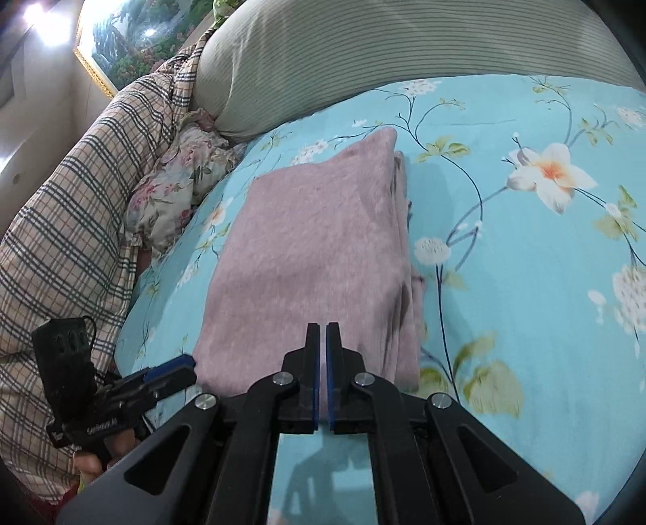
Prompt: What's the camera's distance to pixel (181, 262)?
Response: about 0.475 m

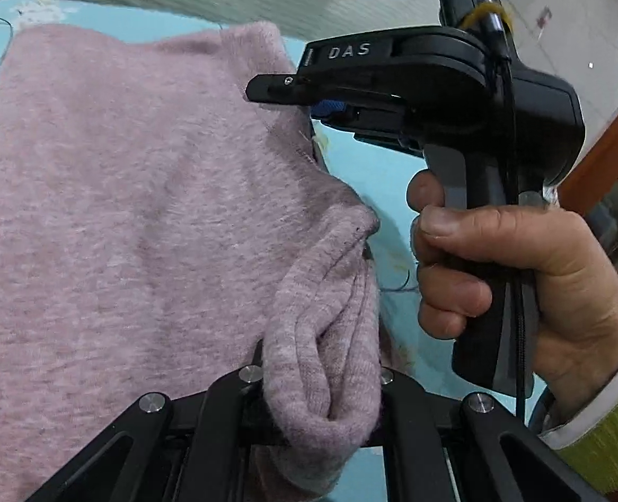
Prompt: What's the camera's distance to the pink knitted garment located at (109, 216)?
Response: about 0.135 m

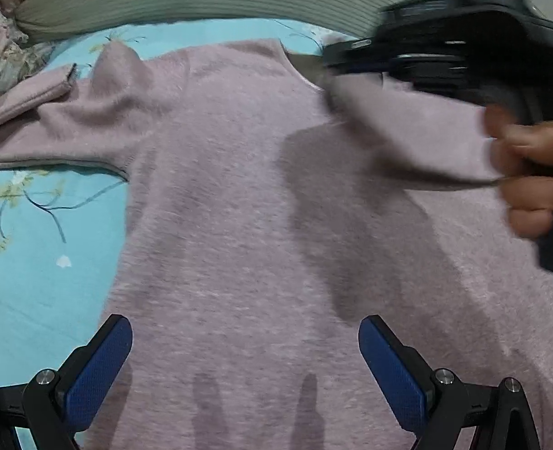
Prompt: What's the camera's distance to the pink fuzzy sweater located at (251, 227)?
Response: about 0.171 m

